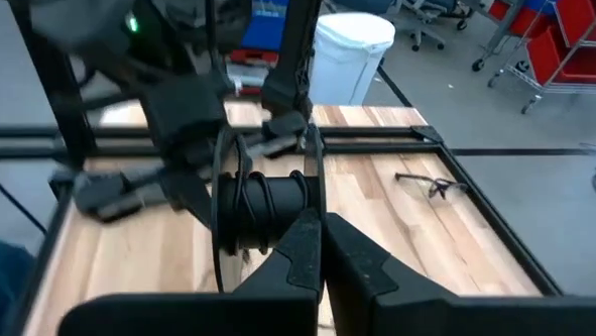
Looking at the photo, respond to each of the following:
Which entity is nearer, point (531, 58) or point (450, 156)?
point (450, 156)

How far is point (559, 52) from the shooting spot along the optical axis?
2.522 metres

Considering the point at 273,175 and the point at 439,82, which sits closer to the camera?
the point at 273,175

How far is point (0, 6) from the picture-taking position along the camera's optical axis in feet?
7.865

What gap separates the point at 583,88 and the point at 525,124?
61.4 cm

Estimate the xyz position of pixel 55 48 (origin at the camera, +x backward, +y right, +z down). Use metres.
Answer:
(-0.427, -0.326, -0.160)

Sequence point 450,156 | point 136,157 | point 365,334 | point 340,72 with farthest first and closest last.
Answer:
point 340,72 > point 450,156 > point 136,157 > point 365,334

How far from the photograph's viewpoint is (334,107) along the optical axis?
0.821 m

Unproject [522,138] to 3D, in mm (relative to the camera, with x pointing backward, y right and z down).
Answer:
(-2421, 1659, -216)

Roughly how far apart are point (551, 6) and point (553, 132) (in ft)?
3.330

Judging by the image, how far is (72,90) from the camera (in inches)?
18.59

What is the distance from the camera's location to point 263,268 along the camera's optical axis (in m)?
0.066

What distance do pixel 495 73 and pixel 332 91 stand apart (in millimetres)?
2015

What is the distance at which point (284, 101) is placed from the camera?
0.561 m

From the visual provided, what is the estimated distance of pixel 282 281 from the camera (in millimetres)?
61

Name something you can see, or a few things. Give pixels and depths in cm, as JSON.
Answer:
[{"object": "white bin", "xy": [349, 54], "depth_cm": 168.8}]

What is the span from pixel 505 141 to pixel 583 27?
0.965 meters

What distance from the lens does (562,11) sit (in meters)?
2.490
